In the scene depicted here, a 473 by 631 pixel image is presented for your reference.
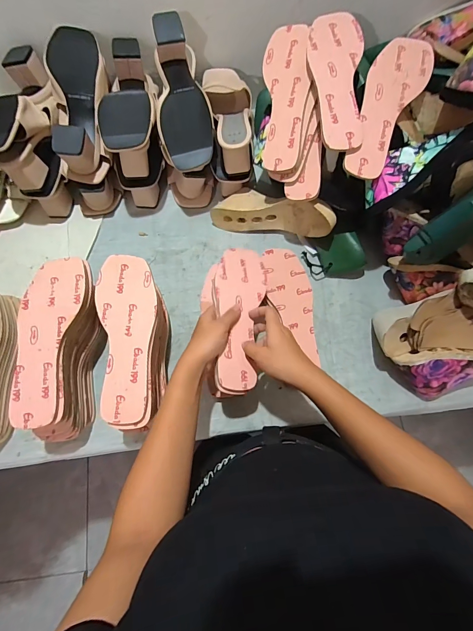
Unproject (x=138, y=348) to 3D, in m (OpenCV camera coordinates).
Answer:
(-0.137, 0.046, 0.448)

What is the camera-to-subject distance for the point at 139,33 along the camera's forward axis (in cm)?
57.1

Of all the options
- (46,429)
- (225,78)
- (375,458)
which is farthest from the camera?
(225,78)

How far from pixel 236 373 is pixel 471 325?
401mm

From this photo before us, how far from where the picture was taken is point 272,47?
20.95 inches

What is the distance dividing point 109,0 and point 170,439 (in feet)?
2.30

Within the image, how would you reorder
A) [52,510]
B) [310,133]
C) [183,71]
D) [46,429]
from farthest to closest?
[52,510], [183,71], [310,133], [46,429]

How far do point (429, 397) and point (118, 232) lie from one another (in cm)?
64.2

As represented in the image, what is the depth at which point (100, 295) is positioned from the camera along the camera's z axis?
47.0 cm

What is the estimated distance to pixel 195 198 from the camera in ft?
2.16

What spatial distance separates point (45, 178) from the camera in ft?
1.88

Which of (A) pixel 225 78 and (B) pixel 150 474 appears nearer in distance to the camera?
(B) pixel 150 474

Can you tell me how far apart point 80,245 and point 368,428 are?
586 mm

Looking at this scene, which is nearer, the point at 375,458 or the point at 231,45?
the point at 375,458

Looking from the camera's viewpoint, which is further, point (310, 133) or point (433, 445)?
point (433, 445)

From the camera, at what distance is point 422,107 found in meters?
0.52

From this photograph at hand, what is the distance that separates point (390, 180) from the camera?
1.544ft

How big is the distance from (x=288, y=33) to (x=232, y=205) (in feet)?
0.92

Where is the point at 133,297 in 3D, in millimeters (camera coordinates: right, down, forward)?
(-150, -26, 471)

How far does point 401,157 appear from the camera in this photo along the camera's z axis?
1.566 ft

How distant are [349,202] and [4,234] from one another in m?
0.67

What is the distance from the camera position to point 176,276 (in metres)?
0.61

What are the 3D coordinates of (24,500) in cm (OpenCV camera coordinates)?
(-77.8, 67.7, 117.7)
